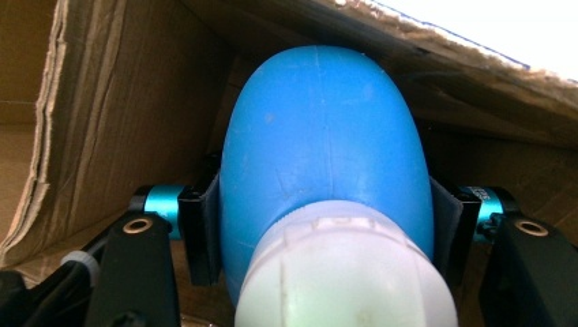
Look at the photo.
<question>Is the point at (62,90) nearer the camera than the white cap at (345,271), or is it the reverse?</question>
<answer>the white cap at (345,271)</answer>
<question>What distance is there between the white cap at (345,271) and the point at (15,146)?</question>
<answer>0.172 m</answer>
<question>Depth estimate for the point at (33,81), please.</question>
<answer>0.174 m</answer>
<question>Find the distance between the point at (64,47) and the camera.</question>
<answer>0.071 m</answer>
